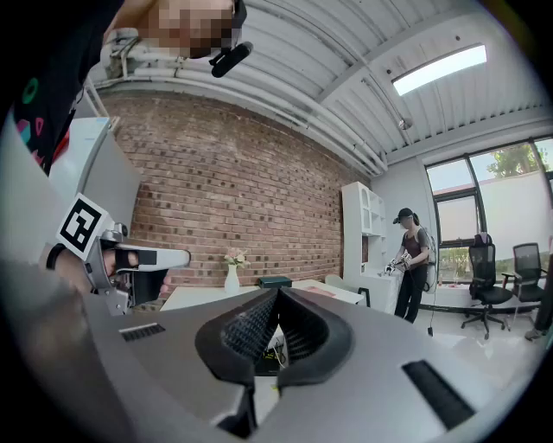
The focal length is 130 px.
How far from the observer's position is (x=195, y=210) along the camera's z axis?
91.0cm

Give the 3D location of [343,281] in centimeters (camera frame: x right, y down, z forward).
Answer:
(78.4, 72.8, 140.0)

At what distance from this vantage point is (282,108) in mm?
1262

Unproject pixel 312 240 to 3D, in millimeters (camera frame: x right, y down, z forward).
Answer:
(385, 223, 1444)

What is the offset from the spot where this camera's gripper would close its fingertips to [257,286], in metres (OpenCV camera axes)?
(-0.175, 0.505, 0.931)

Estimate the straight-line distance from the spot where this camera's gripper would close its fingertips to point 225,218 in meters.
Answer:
1.01

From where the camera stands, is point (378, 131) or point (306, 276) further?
point (378, 131)

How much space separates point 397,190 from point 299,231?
231.5 centimetres

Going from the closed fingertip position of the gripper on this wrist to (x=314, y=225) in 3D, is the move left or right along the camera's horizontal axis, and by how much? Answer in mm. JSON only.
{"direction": "right", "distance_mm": 421}

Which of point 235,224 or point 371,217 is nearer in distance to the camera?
point 235,224

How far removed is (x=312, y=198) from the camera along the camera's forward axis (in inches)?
60.02

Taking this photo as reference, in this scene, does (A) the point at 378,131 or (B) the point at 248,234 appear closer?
(B) the point at 248,234

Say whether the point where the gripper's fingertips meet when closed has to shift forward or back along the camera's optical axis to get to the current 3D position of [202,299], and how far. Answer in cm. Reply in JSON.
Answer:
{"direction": "forward", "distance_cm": 57.0}

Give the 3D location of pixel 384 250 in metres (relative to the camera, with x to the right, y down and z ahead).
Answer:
(1.892, 0.523, 1.939)

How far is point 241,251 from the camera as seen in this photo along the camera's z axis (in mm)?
1007

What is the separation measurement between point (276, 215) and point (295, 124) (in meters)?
1.30

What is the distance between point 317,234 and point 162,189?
1575 mm

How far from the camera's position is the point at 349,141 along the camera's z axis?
173.0cm

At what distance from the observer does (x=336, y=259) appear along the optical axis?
1633 mm

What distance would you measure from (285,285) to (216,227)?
732mm

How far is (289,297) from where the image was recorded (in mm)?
91

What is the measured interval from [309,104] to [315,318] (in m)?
1.75

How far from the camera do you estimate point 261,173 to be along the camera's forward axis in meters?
1.23

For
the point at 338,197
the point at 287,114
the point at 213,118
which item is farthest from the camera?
the point at 338,197

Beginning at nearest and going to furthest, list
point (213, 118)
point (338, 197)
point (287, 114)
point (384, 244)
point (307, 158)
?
1. point (213, 118)
2. point (287, 114)
3. point (307, 158)
4. point (338, 197)
5. point (384, 244)

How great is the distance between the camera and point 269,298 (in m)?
0.09

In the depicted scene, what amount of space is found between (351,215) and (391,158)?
186.3cm
